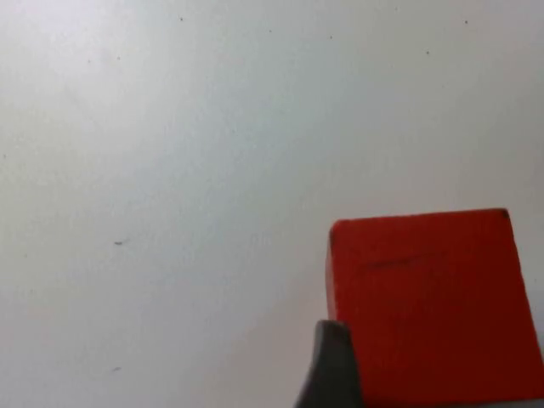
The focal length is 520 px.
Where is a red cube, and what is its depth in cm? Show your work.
Pixel: (425, 297)
Edge pixels: (335, 318), (528, 301)
Apparent size = √((528 - 335)² + (318 - 301)²) = 194 px
Physical size ≈ 4.6 cm
Depth = focal length × physical size / apparent size = 520 × 4.6 / 194 = 12.3 cm
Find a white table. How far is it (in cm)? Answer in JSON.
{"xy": [170, 170], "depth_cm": 20.9}
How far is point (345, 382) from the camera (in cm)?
8.9
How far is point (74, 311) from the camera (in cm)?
19.0
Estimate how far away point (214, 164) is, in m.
0.209
